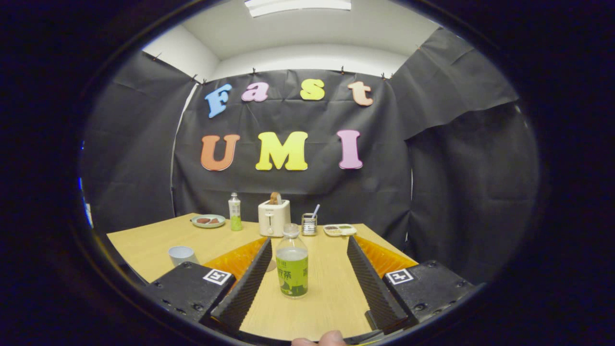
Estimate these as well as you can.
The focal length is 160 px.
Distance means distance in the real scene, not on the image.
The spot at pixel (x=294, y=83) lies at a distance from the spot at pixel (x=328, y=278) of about 1321 mm.
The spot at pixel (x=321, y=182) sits 929 mm from the camera.
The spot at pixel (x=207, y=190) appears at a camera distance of 907 mm.
